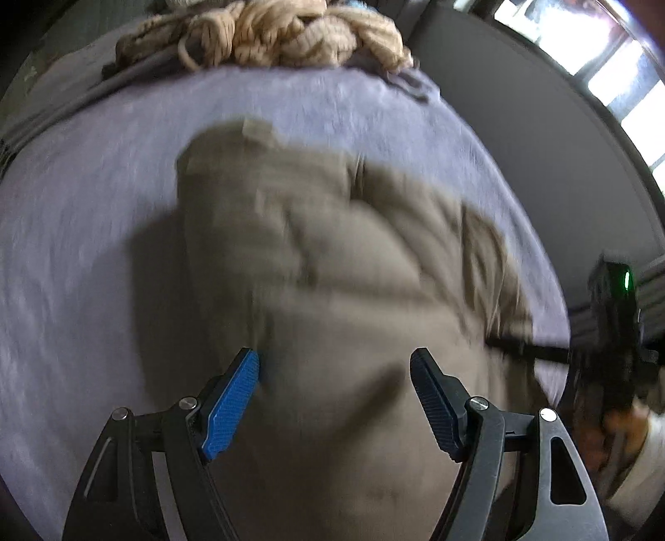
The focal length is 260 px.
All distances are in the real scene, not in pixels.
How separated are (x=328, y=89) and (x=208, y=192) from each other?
402 millimetres

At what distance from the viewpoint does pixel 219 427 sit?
0.067 m

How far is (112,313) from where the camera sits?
18.5 centimetres

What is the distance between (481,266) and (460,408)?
0.146m

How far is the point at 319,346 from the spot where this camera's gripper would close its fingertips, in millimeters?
14

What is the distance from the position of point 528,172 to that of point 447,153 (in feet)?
1.785

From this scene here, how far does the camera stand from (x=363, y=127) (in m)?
0.364

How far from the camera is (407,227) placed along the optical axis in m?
0.161

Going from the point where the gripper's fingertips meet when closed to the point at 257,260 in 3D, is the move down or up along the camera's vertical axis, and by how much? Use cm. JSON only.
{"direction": "up", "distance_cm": 4.7}

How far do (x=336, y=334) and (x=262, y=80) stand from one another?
51.6 centimetres

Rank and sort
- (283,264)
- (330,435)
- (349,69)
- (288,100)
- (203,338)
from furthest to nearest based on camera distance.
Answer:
(349,69)
(288,100)
(203,338)
(283,264)
(330,435)

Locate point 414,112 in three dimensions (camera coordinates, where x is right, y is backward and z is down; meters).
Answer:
(0.171, -0.427, -0.351)

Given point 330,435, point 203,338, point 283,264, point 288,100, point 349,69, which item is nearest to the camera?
point 330,435

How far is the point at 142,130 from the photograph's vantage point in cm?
26.5

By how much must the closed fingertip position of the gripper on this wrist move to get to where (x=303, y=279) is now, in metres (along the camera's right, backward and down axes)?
(-0.014, -0.001, -0.037)

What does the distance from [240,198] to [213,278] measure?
51 millimetres

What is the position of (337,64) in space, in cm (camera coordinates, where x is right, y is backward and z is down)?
(1.4, -43.3, -50.1)

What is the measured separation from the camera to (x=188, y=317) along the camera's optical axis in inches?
8.13

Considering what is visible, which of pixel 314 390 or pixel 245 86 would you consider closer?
pixel 314 390

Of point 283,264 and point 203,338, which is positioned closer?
point 283,264

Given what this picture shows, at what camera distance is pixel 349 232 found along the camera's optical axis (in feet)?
0.469

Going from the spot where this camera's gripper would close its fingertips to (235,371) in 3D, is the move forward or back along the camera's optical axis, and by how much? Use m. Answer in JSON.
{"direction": "back", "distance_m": 0.038}

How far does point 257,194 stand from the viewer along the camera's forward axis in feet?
0.471

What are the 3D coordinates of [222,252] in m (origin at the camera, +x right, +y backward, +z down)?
(-0.063, -0.138, -0.018)

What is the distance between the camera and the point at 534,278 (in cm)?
34.3

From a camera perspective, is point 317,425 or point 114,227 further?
point 114,227

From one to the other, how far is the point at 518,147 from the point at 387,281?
933 millimetres
